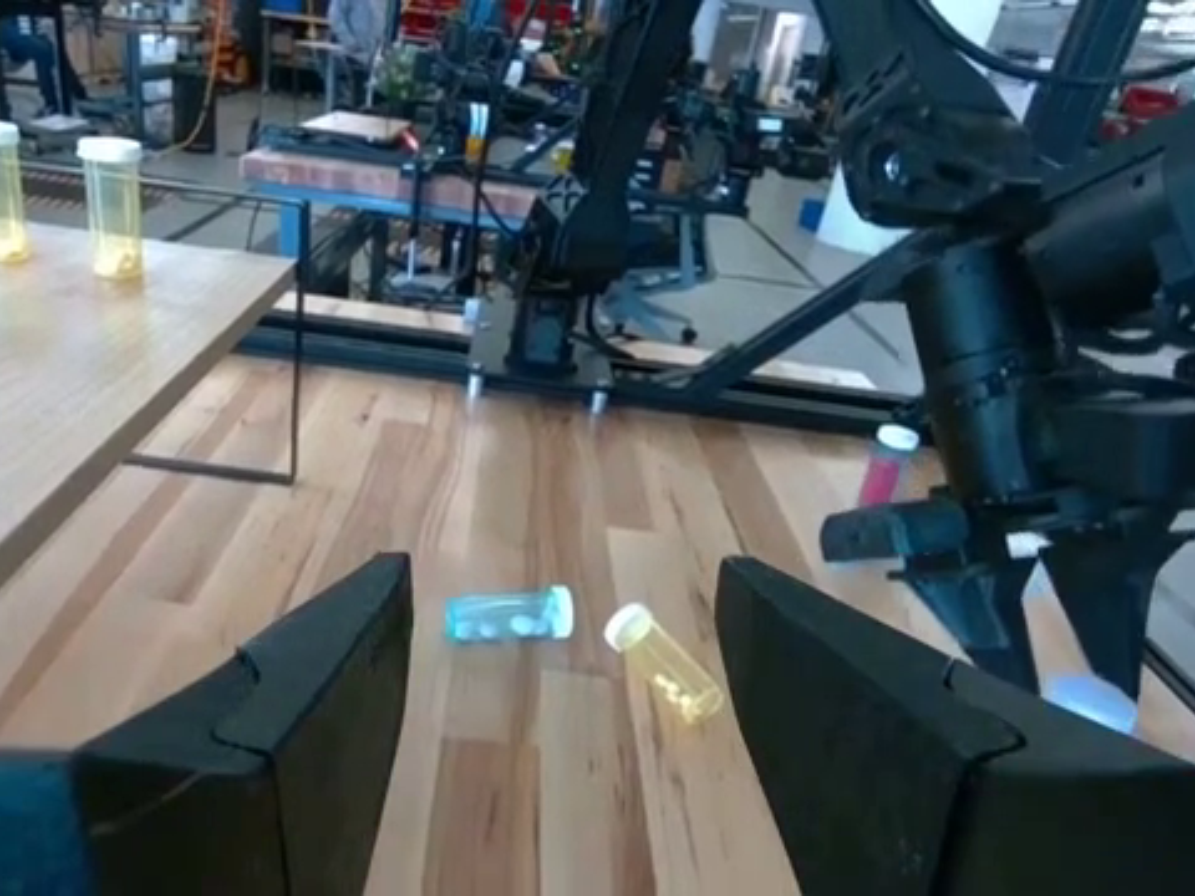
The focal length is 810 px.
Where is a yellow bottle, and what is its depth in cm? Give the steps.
Location: (663, 663)
Edge pixels: (615, 614), (711, 714)
Apparent size = √((711 - 615)² + (714 - 614)²) = 139 px
Real size ≈ 6.7 cm
Depth = focal length · real size / apparent size = 810 · 6.7 / 139 = 39.0 cm
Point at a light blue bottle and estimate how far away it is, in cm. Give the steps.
Location: (486, 618)
Edge pixels: (446, 617), (570, 611)
Apparent size = √((570 - 446)² + (617 - 611)²) = 124 px
Real size ≈ 6.4 cm
Depth = focal length · real size / apparent size = 810 · 6.4 / 124 = 41.8 cm
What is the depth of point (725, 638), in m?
0.102
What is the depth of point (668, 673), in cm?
41.0
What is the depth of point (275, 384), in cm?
65.7
